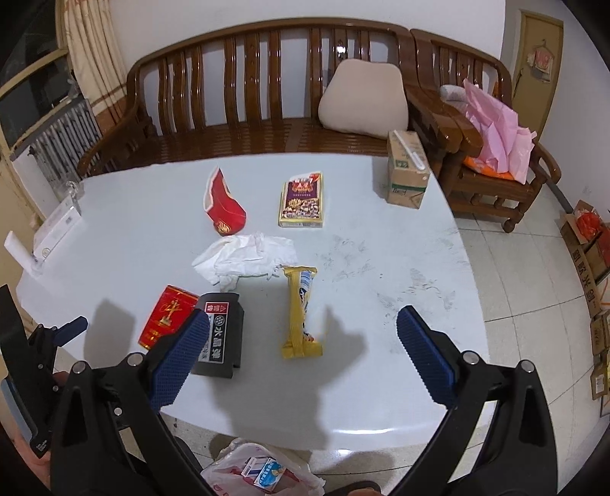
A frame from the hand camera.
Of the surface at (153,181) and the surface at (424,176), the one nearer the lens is the surface at (424,176).
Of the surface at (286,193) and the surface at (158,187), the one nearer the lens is the surface at (286,193).
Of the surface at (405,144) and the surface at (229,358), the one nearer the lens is the surface at (229,358).
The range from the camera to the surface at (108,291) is 11 inches.
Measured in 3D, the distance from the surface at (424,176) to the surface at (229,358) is 13 inches.
